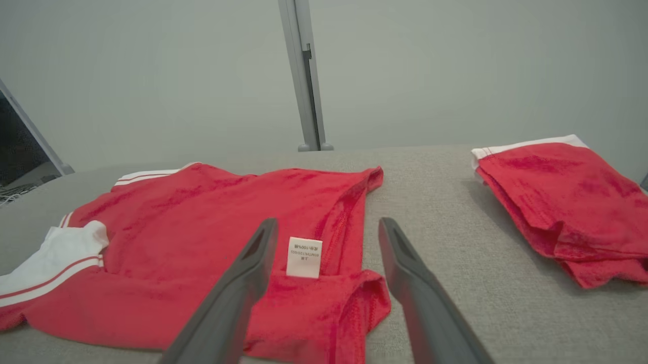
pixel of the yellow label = Not found.
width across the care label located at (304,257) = 2.5 cm.
